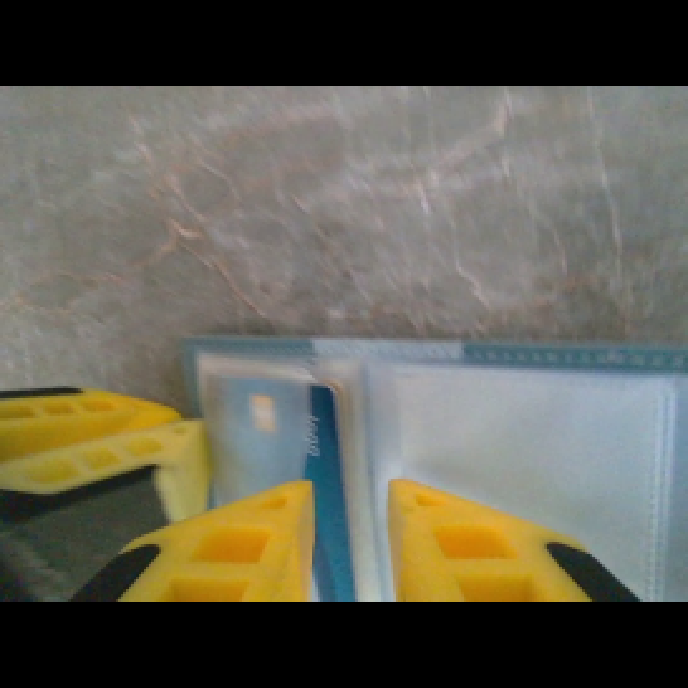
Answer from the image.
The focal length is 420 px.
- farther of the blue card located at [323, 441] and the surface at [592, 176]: The blue card located at [323, 441]
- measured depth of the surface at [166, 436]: 0.13 m
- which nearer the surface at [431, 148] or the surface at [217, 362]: The surface at [431, 148]
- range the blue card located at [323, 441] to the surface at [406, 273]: 0.05 m
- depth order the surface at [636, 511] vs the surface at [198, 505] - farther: The surface at [198, 505]
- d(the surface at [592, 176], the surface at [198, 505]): 0.13 m
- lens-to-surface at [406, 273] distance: 0.10 m
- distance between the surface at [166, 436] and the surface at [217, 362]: 0.03 m
